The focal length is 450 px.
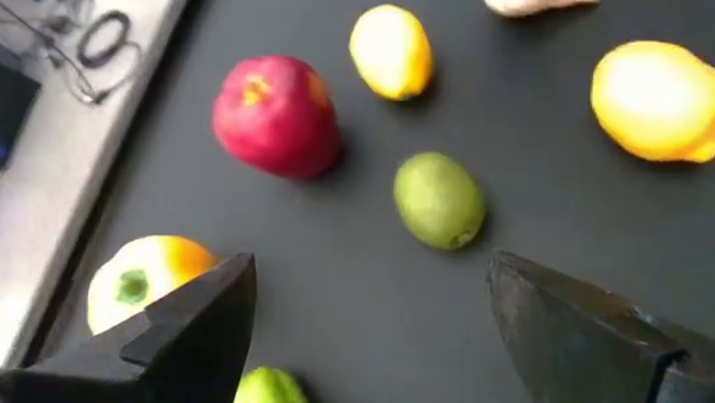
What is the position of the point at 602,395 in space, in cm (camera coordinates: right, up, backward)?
(3.7, -2.9, -7.0)

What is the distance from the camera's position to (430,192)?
0.250 meters

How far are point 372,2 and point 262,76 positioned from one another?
0.137m

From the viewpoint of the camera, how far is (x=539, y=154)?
0.277m

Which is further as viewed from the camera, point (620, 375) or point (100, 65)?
point (100, 65)

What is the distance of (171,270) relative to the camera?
0.278 meters

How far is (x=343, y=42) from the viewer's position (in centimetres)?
35.8

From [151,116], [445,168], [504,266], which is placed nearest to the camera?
[504,266]

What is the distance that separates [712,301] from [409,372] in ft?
0.512

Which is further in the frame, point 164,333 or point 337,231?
point 337,231

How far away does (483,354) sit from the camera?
0.847 ft

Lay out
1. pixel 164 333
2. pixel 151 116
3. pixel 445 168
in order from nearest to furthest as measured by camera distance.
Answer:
pixel 164 333 → pixel 445 168 → pixel 151 116

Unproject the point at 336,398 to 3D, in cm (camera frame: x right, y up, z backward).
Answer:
(-1.3, -12.3, -28.2)

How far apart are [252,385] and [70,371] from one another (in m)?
0.231

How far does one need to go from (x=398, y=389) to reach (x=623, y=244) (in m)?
0.148

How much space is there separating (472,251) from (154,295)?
7.70 inches

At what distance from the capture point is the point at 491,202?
0.280m

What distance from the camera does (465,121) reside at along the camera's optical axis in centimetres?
30.1

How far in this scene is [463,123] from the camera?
30.1 cm

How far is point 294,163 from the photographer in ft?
0.930

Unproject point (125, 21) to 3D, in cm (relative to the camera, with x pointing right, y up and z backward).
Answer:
(-104.7, 81.0, -196.2)

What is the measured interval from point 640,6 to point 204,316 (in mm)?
313

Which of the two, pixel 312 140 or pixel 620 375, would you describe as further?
pixel 312 140
